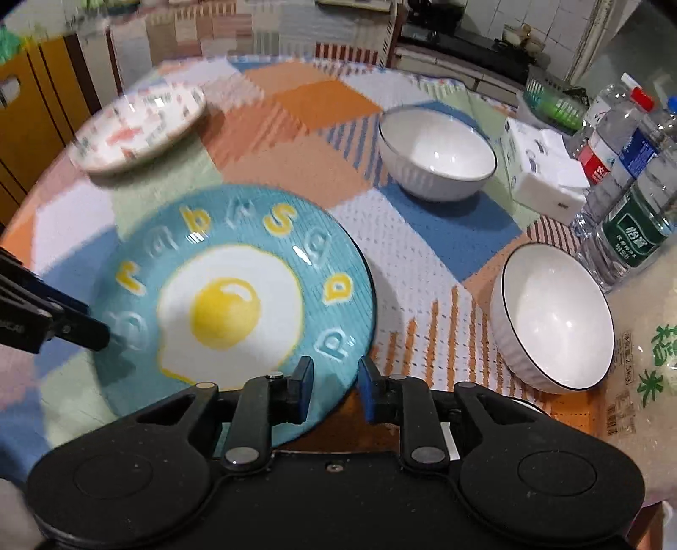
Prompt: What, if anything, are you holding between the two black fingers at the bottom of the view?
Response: Nothing is held between those two fingers.

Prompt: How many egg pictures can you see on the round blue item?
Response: Just one

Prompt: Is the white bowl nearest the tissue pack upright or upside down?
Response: It is upright, with its open side facing up.

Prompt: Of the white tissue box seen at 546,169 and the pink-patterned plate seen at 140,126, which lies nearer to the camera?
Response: The white tissue box.

